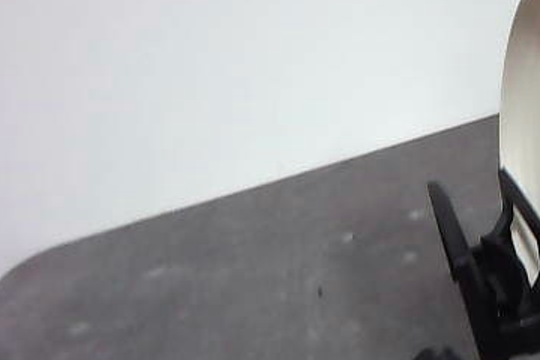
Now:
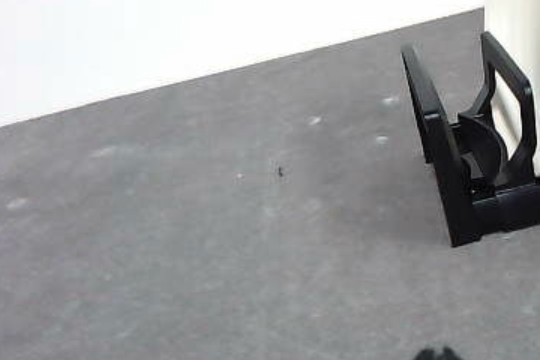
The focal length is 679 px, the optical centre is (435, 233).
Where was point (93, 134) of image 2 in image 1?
[144, 253]
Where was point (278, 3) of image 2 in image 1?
[308, 123]
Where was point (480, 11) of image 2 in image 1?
[492, 121]
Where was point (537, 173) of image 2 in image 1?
out of view
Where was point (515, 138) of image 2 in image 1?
[534, 265]
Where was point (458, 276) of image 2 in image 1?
out of view
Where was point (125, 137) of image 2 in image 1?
[174, 256]
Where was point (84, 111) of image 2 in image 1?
[133, 229]
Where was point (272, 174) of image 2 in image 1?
[312, 295]
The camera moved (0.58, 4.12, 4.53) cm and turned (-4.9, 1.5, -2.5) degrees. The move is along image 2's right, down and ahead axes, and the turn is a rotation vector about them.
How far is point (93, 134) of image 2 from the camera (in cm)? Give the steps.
In image 1: (144, 253)
Lens distortion: small
With the camera's turn undone = (144, 253) rotated by (4.9, -1.5, 2.5) degrees = (123, 182)
Shift in y = 182 - 134 = 48 px
Pixels from centre = 182 - 233 = -51 px
Depth = (focal length * move down - pixels from centre * move ahead) / shift = (679 * 4.12 - (-51) * 4.53) / 48 = (2797.48 - (-231.03)) / 48 = 3028.51 / 48 = 63.1 cm
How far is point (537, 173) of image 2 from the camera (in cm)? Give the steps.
In image 1: out of view, so can't triangulate
Depth ~ 36.0 cm
